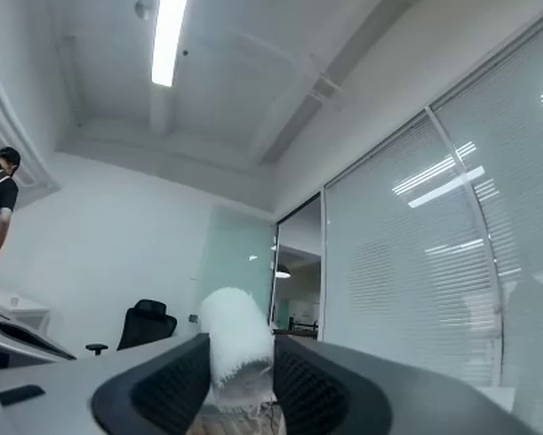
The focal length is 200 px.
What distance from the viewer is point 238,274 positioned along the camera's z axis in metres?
2.031

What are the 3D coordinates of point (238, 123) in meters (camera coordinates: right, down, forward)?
(-0.393, -1.198, 2.422)

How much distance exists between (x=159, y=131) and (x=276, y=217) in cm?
182.5

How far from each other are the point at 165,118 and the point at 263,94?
1154 mm

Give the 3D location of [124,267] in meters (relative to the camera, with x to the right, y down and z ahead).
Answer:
(-1.378, 0.458, 1.540)

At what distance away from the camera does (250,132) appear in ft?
8.401

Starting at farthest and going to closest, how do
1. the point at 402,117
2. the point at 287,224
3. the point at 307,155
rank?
the point at 287,224 > the point at 307,155 > the point at 402,117

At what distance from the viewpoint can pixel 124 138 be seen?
6.741ft

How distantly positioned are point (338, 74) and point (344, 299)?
6.885ft

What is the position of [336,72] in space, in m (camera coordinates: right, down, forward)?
(0.691, -1.480, 1.824)

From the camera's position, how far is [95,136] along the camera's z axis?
1875mm

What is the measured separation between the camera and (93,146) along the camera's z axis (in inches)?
71.58

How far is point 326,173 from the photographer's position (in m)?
1.796

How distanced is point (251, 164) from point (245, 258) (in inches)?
54.47

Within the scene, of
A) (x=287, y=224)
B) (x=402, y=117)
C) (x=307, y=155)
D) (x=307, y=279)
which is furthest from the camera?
(x=307, y=279)

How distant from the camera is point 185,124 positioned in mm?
2387

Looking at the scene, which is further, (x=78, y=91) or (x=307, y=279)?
(x=307, y=279)

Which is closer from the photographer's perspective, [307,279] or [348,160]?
[348,160]

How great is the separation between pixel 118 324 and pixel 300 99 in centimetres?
283.6

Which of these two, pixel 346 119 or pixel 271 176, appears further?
pixel 271 176

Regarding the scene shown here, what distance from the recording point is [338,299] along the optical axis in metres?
1.278

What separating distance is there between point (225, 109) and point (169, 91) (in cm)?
67.1

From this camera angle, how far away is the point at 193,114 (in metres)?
2.261
